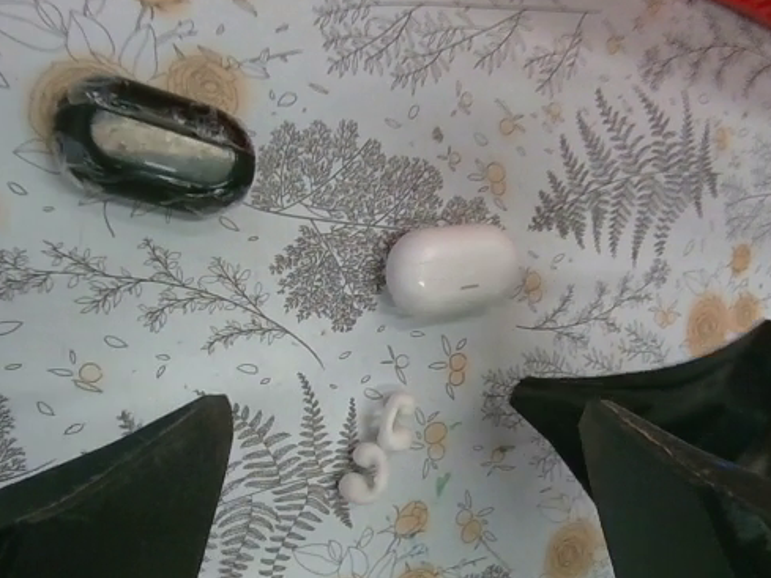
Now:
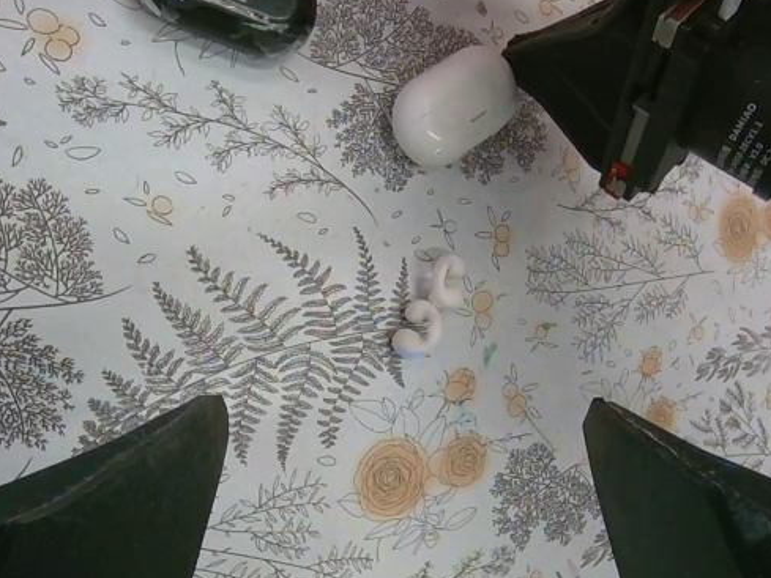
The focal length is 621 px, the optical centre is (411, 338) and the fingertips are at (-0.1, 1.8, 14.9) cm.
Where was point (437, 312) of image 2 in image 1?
[385, 457]
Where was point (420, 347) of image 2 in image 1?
[365, 497]
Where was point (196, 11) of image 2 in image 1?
[121, 184]
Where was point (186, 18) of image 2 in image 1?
[112, 188]
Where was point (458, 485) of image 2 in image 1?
out of view
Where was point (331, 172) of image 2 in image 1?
[274, 319]
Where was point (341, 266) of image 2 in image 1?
[284, 414]
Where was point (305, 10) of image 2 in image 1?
[242, 174]
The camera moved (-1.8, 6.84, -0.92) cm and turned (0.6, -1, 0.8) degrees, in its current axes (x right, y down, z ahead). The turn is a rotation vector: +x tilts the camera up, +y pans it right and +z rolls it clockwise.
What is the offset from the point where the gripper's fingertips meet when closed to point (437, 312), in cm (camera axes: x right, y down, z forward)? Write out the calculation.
Same point in image 1: (385, 457)
Lens distortion: small
With the camera's turn undone = (385, 457) rotated by (-0.6, 1, -0.8) degrees = (398, 464)
Parallax in y = 464 - 312 = 152 px
Pixels from centre = 464 - 338 = 126 px
Depth = (focal length * move down - pixels from centre * move ahead) / parallax = (621 * 6.84 - 126 * (-0.92)) / 152 = (4247.64 - (-115.92)) / 152 = 4363.56 / 152 = 28.7 cm
Right of the camera = (x - centre x) * depth / focal length = (437 - 411) * 28.7 / 621 = 1.2 cm
Down from the camera = (y - centre y) * depth / focal length = (312 - 338) * 28.7 / 621 = -1.2 cm
Offset = (right, down, depth) - fingertips = (1.2, -1.2, 28.7) - (-0.1, 1.8, 14.9) = (1.3, -3.0, 13.8) cm
Between the fingers? no
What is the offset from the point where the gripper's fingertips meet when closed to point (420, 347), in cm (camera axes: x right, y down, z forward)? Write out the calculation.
Same point in image 1: (365, 497)
Lens distortion: small
With the camera's turn undone = (365, 497) rotated by (-0.6, 1, -0.8) degrees = (378, 504)
Parallax in y = 504 - 347 = 157 px
Pixels from centre = 504 - 338 = 166 px
Depth = (focal length * move down - pixels from centre * move ahead) / parallax = (621 * 6.84 - 166 * (-0.92)) / 157 = (4247.64 - (-152.72)) / 157 = 4400.36 / 157 = 28.0 cm
Right of the camera = (x - centre x) * depth / focal length = (420 - 411) * 28.0 / 621 = 0.4 cm
Down from the camera = (y - centre y) * depth / focal length = (347 - 338) * 28.0 / 621 = 0.4 cm
Offset = (right, down, depth) - fingertips = (0.4, 0.4, 28.0) - (-0.1, 1.8, 14.9) = (0.5, -1.4, 13.1) cm
Between the fingers? no
